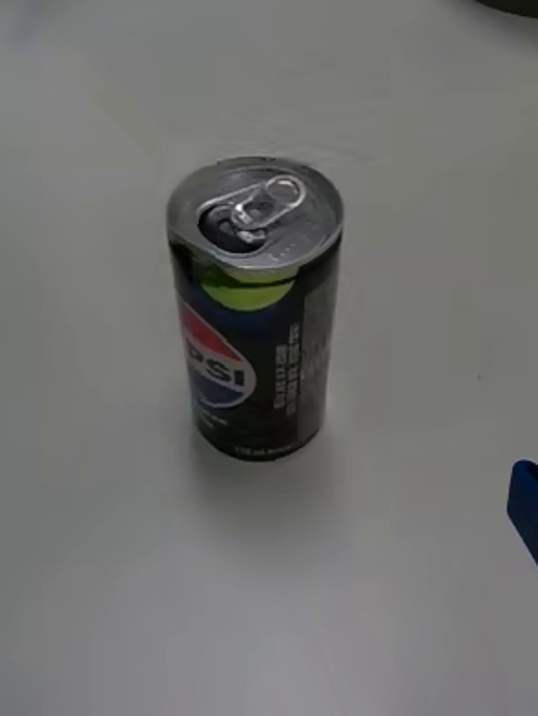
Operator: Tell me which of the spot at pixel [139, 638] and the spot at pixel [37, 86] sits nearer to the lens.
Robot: spot at pixel [139, 638]
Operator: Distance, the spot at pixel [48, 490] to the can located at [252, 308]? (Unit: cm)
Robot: 11.0
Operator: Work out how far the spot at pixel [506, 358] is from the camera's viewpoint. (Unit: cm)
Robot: 30.0
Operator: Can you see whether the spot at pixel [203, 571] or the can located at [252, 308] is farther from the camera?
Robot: spot at pixel [203, 571]
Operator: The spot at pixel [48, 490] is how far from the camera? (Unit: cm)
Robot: 25.6
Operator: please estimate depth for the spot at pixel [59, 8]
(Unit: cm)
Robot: 50.5
